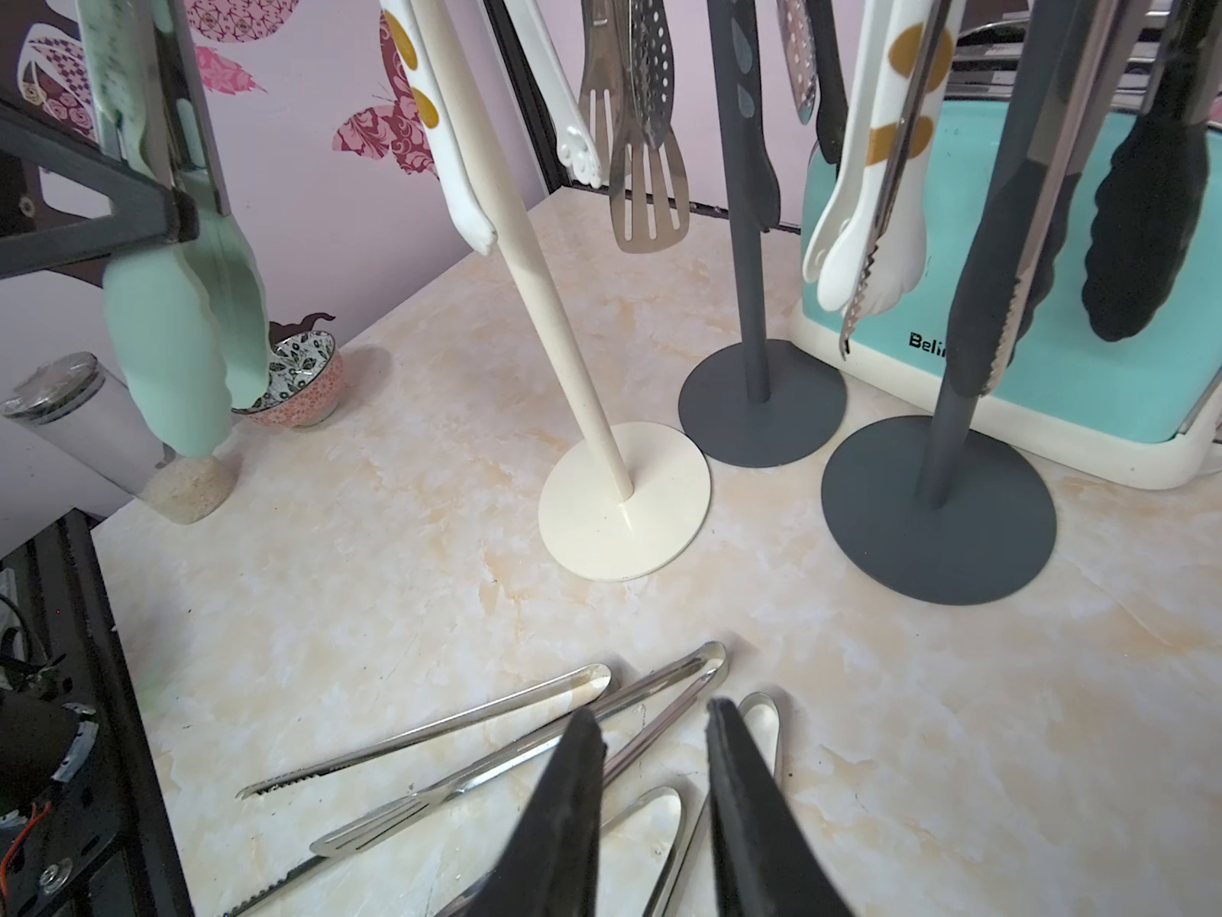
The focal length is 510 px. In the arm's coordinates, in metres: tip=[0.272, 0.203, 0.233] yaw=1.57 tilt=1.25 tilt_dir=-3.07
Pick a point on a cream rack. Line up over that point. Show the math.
Cream rack: at (635, 517)
Where the gripper would land: (747, 892)
Offset right in the image ≈ -0.059 m
Offset up in the image ≈ 0.206 m
Image right, in the arm's axes = (cos(yaw), sin(yaw)) = (cos(1.57), sin(1.57)) = (0.001, 1.000)
Image up, in the arm's axes = (-sin(yaw), cos(yaw)) = (-1.000, 0.001)
Move = offset right · image right + offset up · image up = -0.059 · (0.001, 1.000) + 0.206 · (-1.000, 0.001) = (-0.206, -0.059) m
Target = tip + move = (0.272, 0.203) + (-0.206, -0.059) = (0.066, 0.144) m
Length of the move = √((-0.206)² + (-0.059)²) = 0.214 m
Already lined up (within 0.02 m)? 0.214 ≥ 0.02, so no
